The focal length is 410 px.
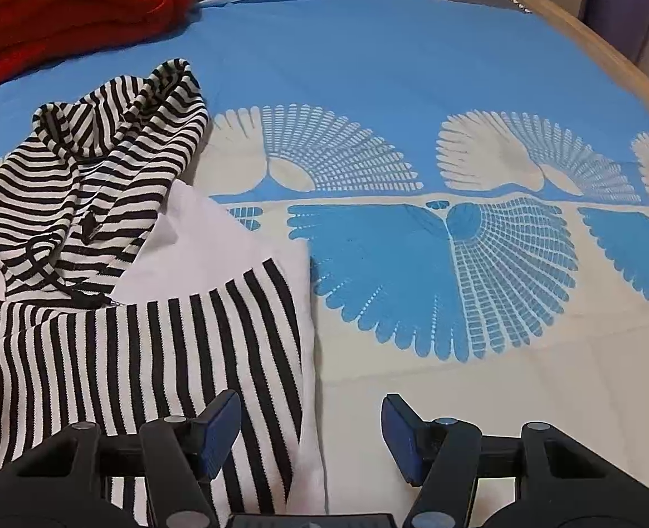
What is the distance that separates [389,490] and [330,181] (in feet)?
0.880

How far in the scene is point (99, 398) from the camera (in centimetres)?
24.1

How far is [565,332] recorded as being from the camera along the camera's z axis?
0.289 m

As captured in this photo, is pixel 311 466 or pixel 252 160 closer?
pixel 311 466

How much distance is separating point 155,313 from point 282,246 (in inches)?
4.36

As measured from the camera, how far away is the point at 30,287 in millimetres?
290

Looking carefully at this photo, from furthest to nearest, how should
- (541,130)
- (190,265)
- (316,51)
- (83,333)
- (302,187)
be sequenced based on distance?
(316,51) > (541,130) > (302,187) > (190,265) > (83,333)

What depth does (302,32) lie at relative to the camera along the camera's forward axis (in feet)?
2.005

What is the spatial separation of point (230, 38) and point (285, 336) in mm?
545

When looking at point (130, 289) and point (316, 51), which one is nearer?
point (130, 289)

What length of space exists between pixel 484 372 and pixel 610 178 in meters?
0.335

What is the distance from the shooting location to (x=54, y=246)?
0.315m

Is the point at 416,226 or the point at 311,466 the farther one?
the point at 416,226

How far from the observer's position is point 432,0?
76.3 centimetres

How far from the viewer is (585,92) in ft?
1.796

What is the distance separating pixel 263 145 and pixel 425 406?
0.975ft

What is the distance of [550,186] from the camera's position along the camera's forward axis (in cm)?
39.5

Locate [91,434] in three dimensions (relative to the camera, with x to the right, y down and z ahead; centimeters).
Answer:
(-5.3, 3.7, 7.8)

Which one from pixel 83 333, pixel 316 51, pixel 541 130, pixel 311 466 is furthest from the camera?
pixel 316 51

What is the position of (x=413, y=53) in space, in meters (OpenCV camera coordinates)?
(0.136, -0.323, 0.570)

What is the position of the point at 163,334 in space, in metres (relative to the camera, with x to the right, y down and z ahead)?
(-0.113, 0.048, 0.275)

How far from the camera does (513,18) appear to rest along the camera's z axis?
0.752m

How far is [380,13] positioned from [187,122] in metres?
0.494
